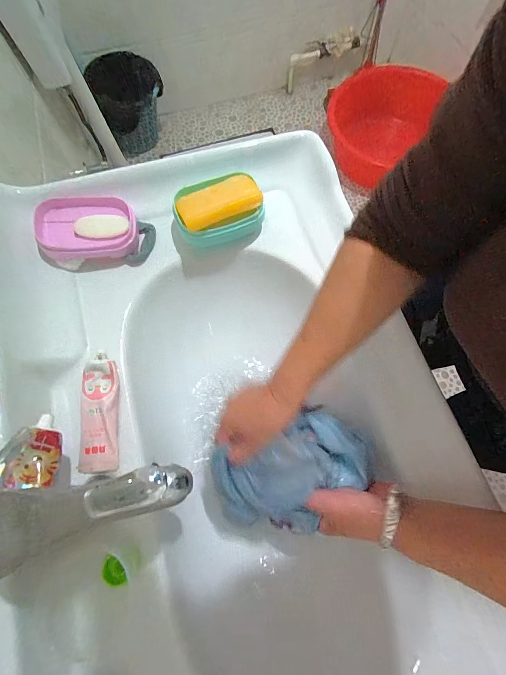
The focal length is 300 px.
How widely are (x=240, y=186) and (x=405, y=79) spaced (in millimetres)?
1378

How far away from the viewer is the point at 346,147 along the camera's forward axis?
134.0 cm

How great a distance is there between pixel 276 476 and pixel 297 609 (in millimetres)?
202

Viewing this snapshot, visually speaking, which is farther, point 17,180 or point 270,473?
point 17,180

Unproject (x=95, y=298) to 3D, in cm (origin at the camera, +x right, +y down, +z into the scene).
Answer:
(-21.7, -5.3, 41.8)

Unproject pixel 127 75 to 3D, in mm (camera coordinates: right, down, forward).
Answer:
(-431, -896, 1040)

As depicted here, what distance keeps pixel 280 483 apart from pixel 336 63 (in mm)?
1799

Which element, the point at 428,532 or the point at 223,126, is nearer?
the point at 428,532

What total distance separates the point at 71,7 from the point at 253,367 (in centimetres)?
126.9

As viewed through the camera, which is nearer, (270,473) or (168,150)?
(270,473)

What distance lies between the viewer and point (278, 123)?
4.592ft

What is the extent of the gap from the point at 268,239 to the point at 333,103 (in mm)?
1180

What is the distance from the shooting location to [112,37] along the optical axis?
104.6 cm

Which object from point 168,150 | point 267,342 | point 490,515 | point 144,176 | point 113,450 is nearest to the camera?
point 490,515

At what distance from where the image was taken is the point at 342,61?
54.62 inches

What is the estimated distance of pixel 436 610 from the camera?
376 millimetres

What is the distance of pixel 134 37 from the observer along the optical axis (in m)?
1.041

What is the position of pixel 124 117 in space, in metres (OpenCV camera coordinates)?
(-0.483, -0.828, 1.142)

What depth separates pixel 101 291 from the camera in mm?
419

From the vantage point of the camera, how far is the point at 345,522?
30.3cm

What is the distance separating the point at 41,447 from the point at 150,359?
0.635ft

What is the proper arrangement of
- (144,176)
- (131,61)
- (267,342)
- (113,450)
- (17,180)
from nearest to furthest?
(113,450) < (144,176) < (267,342) < (17,180) < (131,61)

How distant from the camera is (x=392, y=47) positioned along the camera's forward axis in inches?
52.49
